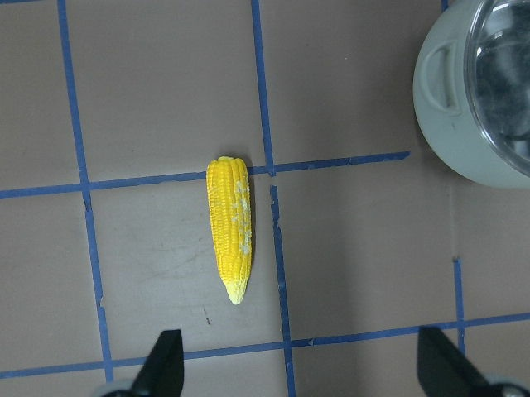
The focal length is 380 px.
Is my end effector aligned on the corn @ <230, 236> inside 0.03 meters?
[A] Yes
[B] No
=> [B] No
